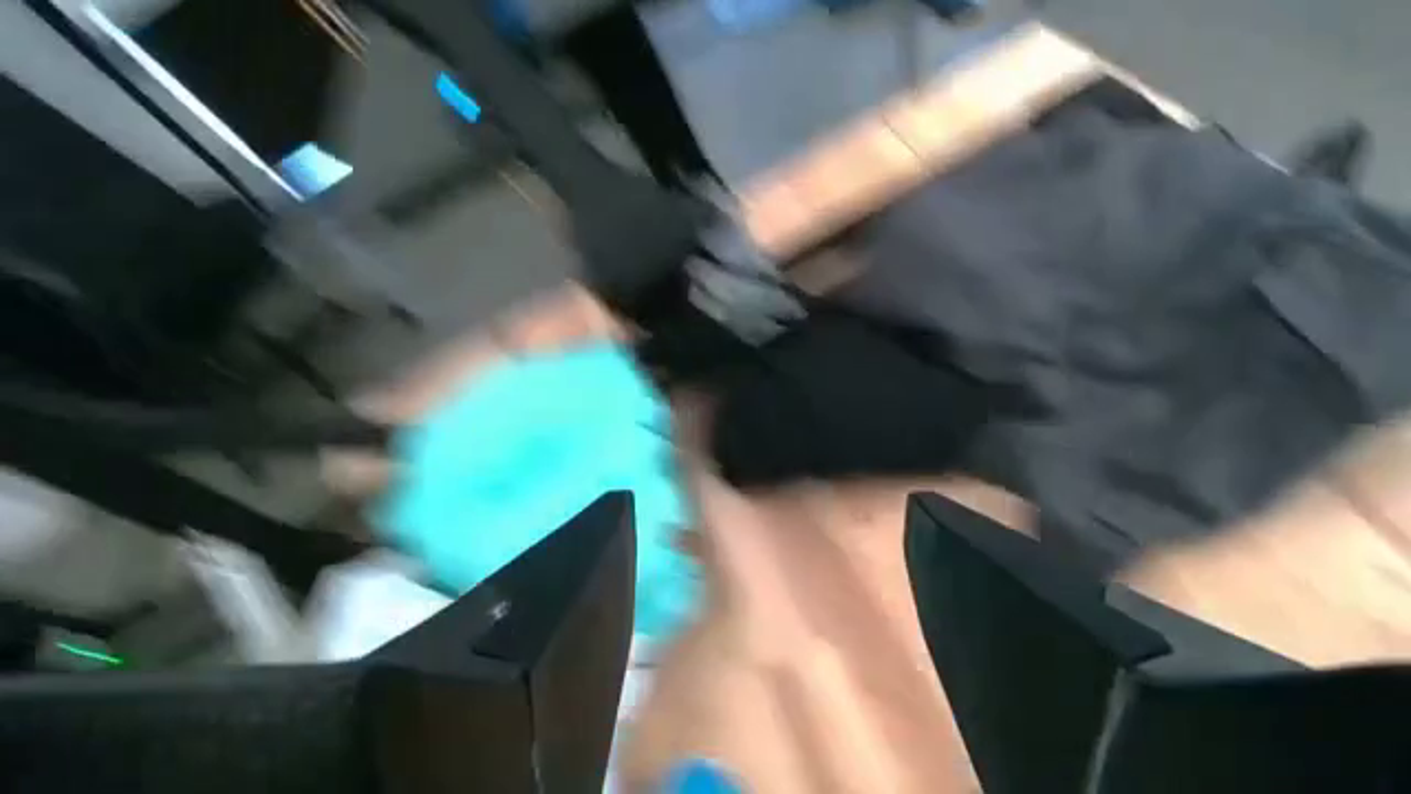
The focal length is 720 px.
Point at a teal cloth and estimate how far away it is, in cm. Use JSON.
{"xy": [545, 437], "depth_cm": 46.5}
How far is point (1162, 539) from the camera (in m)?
0.359
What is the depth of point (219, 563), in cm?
50.9
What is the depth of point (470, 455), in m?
0.468
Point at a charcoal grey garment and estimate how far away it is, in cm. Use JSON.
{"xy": [1158, 283], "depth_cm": 38.5}
